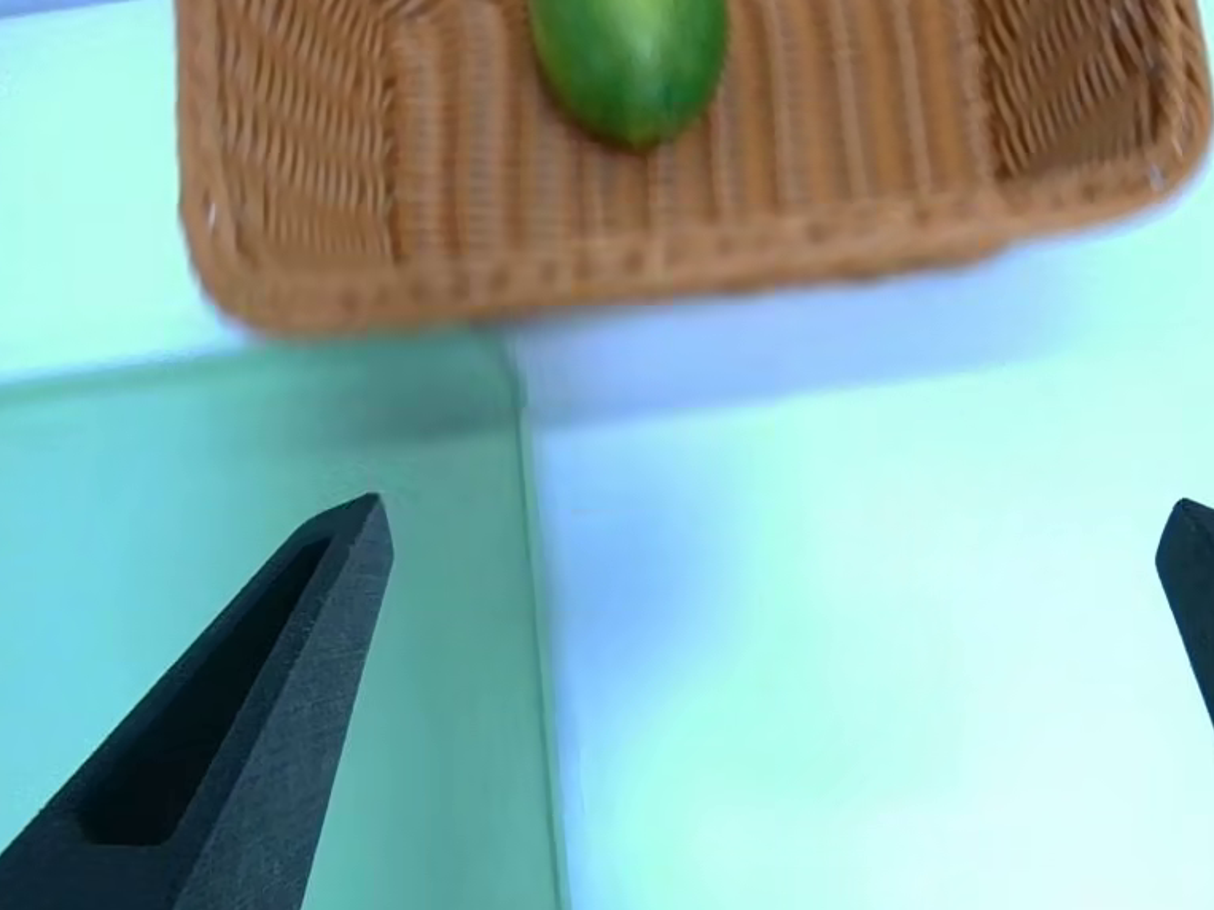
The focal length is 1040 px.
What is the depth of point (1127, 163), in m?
0.288
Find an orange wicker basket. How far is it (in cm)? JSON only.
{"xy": [931, 129], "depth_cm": 38.2}
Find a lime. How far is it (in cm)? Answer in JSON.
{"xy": [634, 53], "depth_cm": 35.3}
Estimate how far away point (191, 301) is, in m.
0.399
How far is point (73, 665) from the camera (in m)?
0.371
